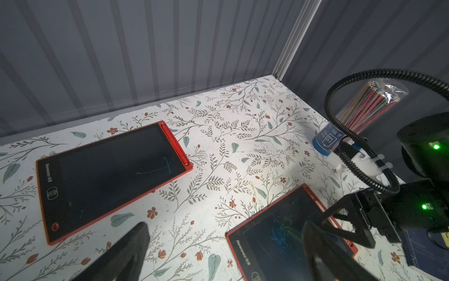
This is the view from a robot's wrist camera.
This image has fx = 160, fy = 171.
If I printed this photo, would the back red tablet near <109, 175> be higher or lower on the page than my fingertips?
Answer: higher
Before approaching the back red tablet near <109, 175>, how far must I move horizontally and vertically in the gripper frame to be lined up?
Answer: left: 8.1 inches, then down: 3.6 inches
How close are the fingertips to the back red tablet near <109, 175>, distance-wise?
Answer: 10.9 inches
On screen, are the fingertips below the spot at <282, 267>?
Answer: no
